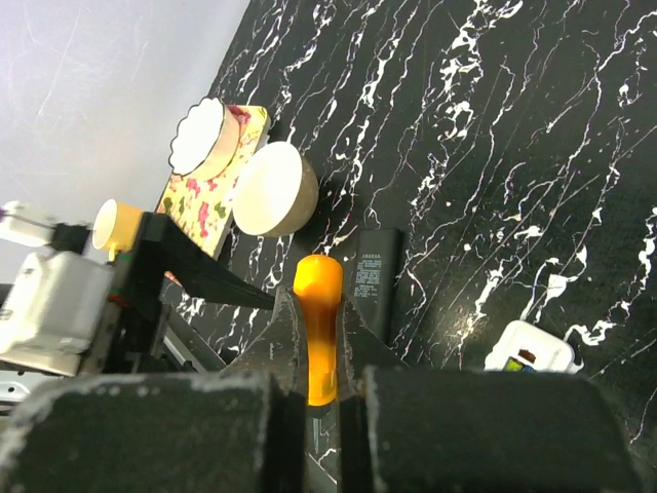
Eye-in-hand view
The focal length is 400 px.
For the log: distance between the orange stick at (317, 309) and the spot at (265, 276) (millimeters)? About 399 mm.
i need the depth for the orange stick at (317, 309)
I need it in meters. About 0.130 m.
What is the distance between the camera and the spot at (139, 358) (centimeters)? About 26.5 cm.
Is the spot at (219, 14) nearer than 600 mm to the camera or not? No.
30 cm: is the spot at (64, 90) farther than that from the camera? Yes.
